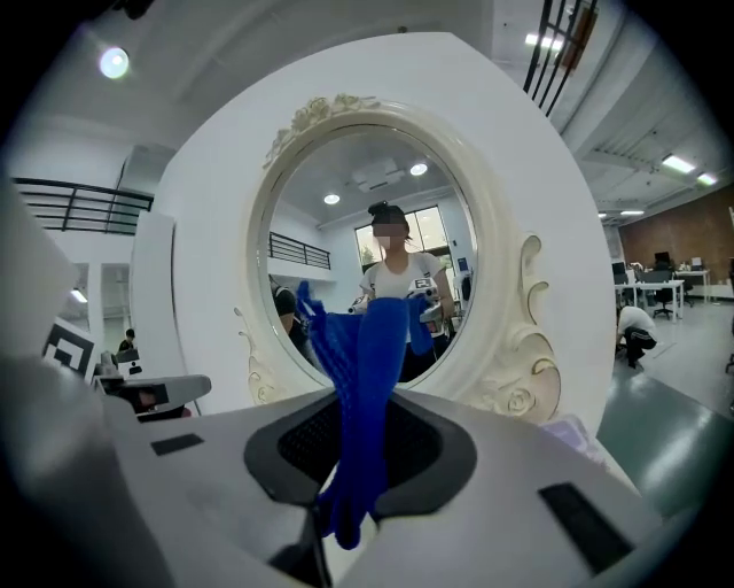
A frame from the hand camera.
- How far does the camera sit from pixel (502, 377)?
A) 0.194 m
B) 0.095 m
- A
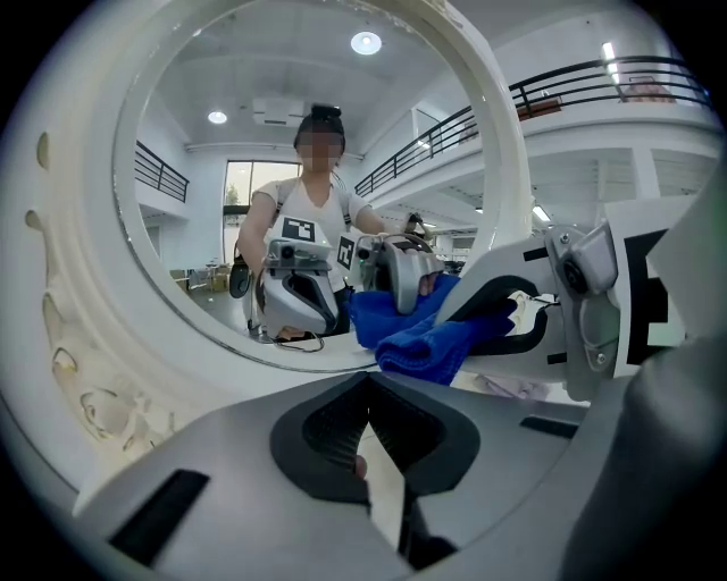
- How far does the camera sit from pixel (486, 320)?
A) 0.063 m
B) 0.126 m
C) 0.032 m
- B
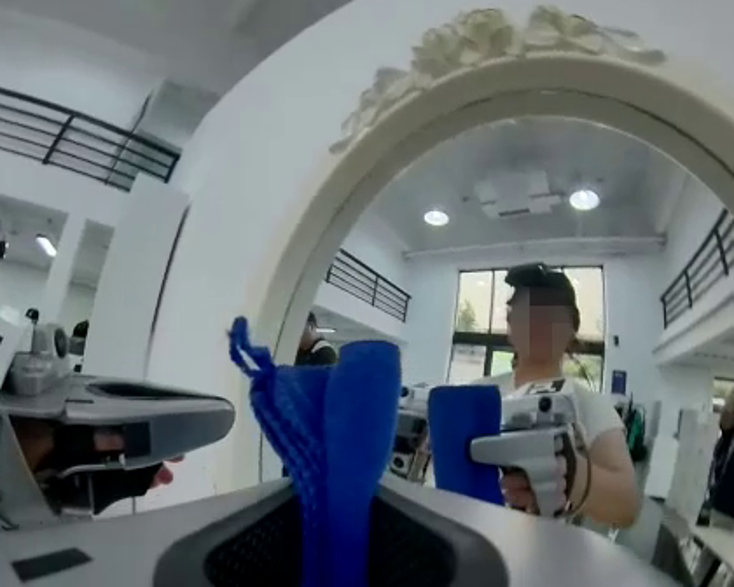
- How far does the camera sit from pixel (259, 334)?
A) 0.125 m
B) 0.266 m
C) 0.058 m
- B
